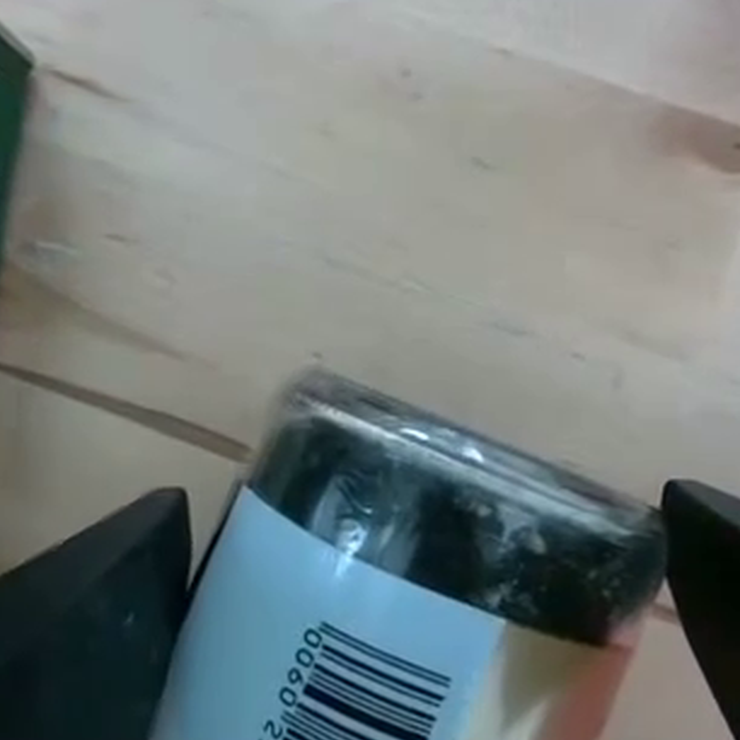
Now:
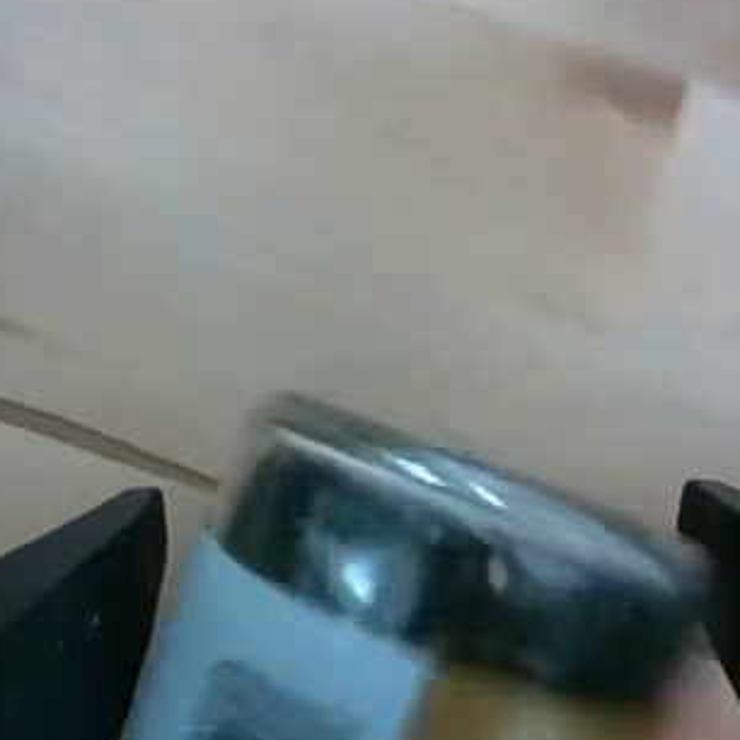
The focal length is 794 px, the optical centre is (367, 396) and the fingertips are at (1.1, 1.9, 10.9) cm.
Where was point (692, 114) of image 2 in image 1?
out of view
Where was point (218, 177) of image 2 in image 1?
[338, 213]
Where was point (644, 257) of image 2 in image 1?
[722, 292]
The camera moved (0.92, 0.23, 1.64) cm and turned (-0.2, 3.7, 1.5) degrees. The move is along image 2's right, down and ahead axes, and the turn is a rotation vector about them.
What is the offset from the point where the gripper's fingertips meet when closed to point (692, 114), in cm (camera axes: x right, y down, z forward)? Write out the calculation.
In image 1: out of view, so can't triangulate
Estimated depth ≈ 12.4 cm
Right of the camera = (x - centre x) · depth / focal length = (692 - 367) · 12.4 / 794 = 5.1 cm
Down from the camera = (y - centre y) · depth / focal length = (114 - 396) · 12.4 / 794 = -4.4 cm
Offset = (right, down, depth) - fingertips = (5.1, -4.4, 12.4) - (1.1, 1.9, 10.9) = (4.0, -6.3, 1.5) cm
Is that point where the fingertips would close? no
